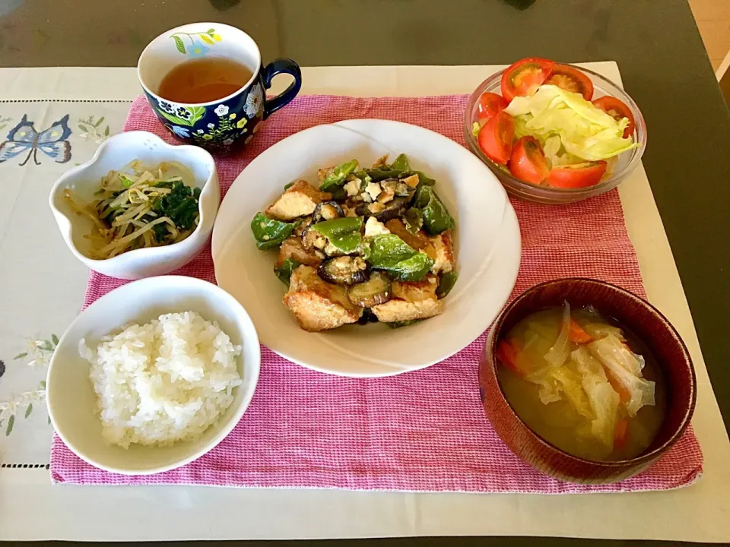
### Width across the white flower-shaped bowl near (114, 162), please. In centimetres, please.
It measures about 12.3 centimeters.

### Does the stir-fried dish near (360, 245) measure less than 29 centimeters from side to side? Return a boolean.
True

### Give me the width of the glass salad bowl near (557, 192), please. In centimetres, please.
14.1 centimeters wide.

